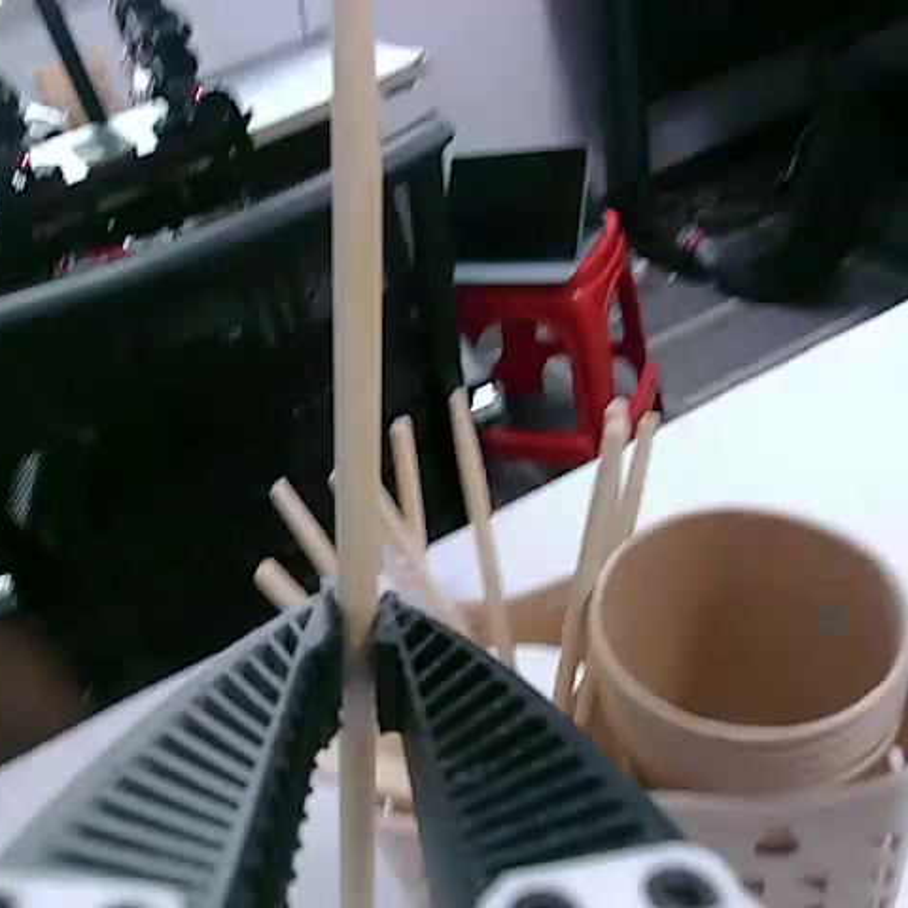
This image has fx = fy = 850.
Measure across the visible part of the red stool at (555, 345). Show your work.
True span ≈ 27.1 cm
Edges: (499, 358), (641, 327)
Span in pixels = √((641 - 499)² + (358 - 327)²) = 145 px
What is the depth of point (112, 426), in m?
0.61
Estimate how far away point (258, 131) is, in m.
1.39
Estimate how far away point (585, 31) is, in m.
2.04
